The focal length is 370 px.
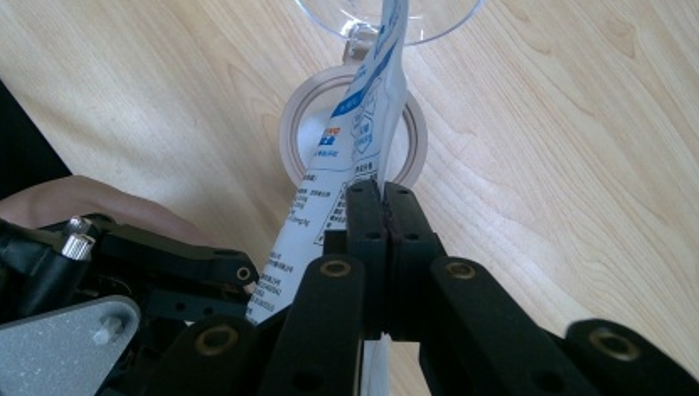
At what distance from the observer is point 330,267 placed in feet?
0.246

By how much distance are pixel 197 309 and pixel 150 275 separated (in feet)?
0.069

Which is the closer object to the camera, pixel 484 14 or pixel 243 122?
pixel 243 122

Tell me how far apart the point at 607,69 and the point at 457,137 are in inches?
5.73

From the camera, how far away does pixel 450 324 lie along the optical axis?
6.5 cm

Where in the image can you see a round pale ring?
[292,137]

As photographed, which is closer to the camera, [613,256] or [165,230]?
[165,230]

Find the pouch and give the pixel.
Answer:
(361, 123)

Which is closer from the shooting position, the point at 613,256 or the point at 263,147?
the point at 263,147

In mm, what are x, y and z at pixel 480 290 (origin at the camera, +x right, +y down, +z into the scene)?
(24, 17, 68)

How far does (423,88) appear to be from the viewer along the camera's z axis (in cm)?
29.2

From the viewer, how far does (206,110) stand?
0.274 m

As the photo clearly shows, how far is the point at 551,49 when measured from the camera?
30.5 cm

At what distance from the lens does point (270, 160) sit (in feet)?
0.912

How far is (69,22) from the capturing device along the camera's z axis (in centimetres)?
26.6

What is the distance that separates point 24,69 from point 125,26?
7.8 centimetres

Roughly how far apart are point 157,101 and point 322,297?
264 mm

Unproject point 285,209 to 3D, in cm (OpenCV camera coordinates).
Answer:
(-4.9, 0.9, 27.8)

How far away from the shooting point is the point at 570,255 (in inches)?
11.90
